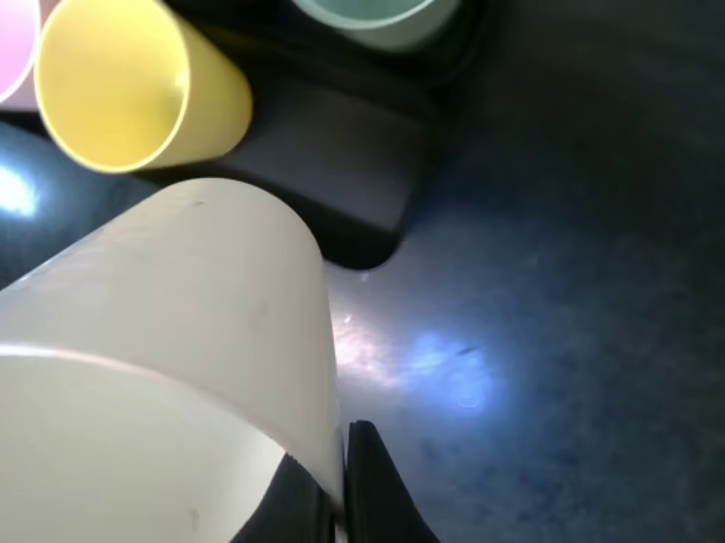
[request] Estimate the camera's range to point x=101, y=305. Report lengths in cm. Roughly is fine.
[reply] about 7 centimeters
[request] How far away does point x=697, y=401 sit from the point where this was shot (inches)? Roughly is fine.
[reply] about 9 inches
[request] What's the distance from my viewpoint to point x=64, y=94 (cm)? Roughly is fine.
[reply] about 20 centimeters
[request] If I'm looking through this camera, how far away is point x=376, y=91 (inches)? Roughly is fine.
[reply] about 10 inches
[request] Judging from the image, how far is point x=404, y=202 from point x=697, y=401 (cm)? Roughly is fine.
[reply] about 17 centimeters
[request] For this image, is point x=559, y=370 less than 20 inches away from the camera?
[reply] yes
